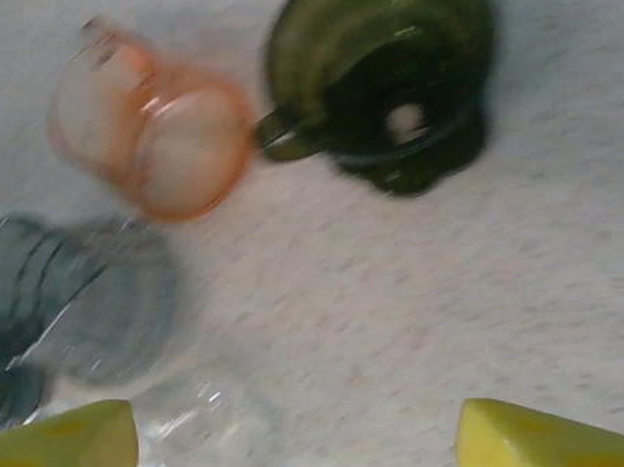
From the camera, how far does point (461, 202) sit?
0.29m

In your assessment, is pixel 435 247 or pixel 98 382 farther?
pixel 98 382

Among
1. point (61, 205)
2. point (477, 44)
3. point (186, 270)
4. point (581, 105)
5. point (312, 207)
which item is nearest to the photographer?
point (477, 44)

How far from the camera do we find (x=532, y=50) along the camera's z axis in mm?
291

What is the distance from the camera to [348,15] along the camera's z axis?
261mm

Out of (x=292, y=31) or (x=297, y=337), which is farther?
(x=297, y=337)

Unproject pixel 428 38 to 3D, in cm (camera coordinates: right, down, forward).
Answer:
(5.7, -9.5, 26.1)

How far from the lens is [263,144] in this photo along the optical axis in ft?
0.84

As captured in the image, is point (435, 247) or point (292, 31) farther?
point (435, 247)

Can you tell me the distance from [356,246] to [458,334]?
0.07 metres

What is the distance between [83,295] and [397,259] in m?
0.16

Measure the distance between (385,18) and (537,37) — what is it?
0.298 ft

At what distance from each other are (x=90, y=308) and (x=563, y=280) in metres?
0.23

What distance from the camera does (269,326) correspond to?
312 millimetres

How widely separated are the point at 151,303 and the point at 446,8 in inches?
8.48

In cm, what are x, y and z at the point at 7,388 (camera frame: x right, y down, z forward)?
(-20.5, 10.5, 34.7)

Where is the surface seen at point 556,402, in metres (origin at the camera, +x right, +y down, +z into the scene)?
(0.115, 0.080, 0.256)

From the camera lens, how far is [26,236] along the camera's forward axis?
0.28 meters

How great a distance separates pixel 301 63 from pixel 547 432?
8.65 inches

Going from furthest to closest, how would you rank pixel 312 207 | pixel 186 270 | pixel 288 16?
pixel 186 270, pixel 312 207, pixel 288 16

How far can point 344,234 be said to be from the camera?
307 millimetres

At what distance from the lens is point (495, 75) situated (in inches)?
11.61

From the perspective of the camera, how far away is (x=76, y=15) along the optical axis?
420mm
